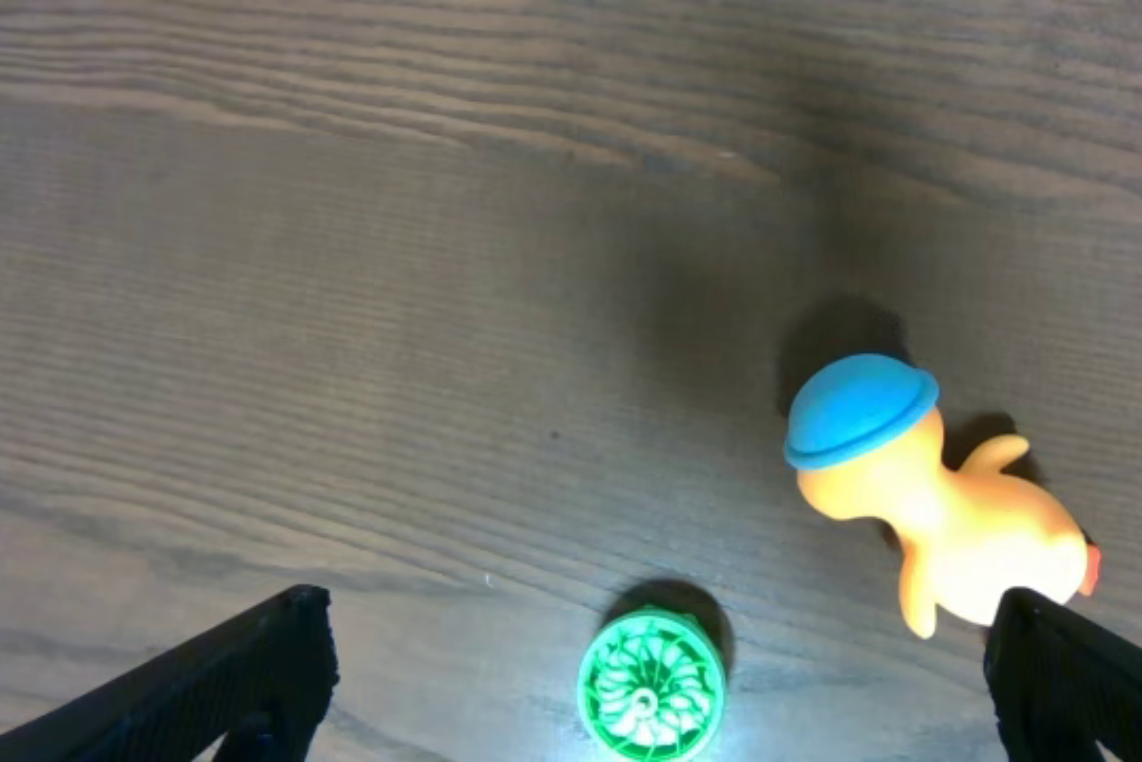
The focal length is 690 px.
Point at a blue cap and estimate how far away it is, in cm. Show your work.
Pixel: (863, 401)
Edges: (786, 439), (924, 370)
Apparent span = sqrt((924 - 786)^2 + (439 - 370)^2) = 154 px
Real span: about 4.9 cm
Distance from the camera = focal length * real span / apparent span = 690 * 4.9 / 154 = 22.0 cm
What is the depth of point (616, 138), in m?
0.291
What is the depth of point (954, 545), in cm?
21.4
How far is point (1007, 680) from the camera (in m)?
0.090
